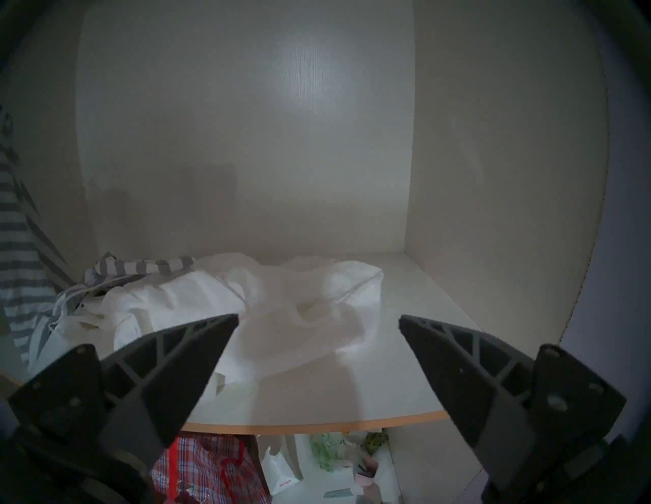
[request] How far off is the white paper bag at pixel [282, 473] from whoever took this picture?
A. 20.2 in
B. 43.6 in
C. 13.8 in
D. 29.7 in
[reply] D. 29.7 in
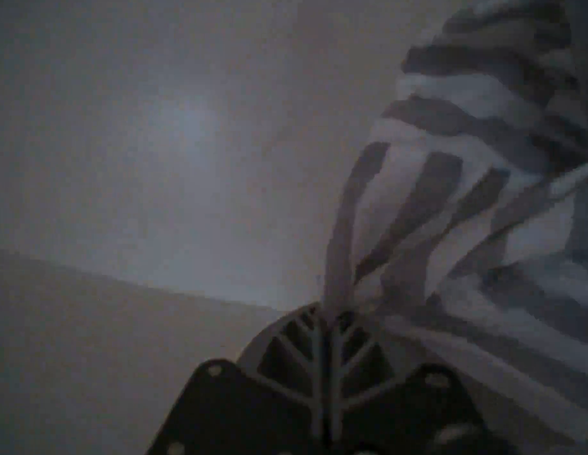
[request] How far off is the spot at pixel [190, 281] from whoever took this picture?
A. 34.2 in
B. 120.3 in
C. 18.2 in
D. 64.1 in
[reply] C. 18.2 in
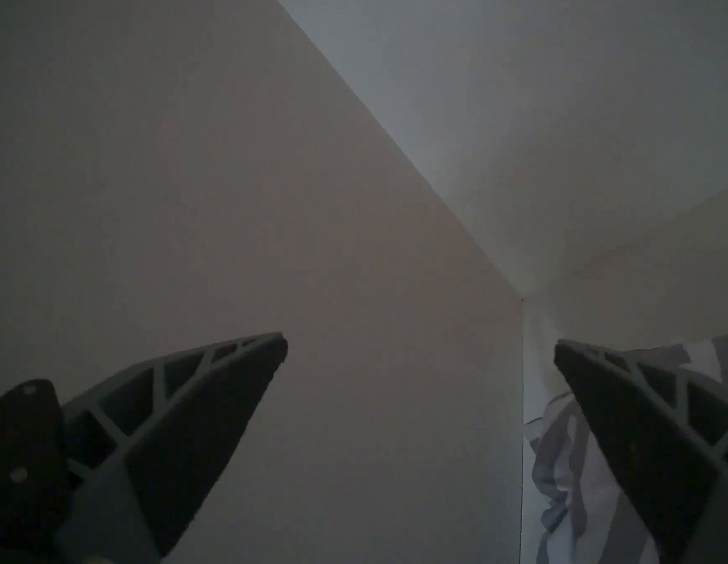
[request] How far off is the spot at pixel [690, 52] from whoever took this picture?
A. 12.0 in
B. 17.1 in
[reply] A. 12.0 in
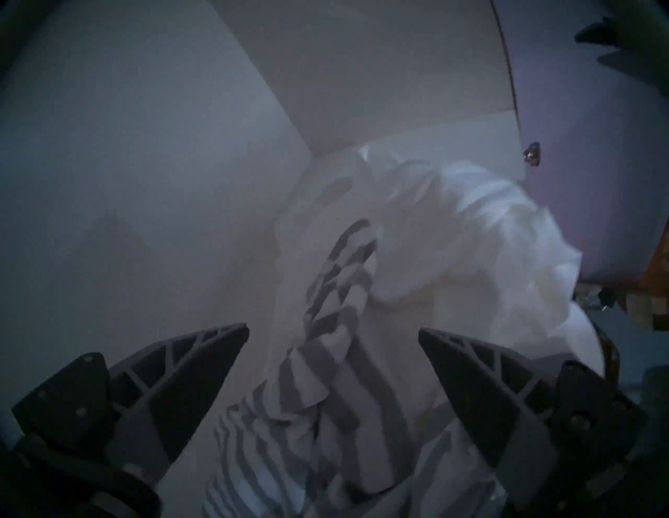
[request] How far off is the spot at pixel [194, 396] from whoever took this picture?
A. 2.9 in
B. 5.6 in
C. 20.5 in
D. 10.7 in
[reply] A. 2.9 in
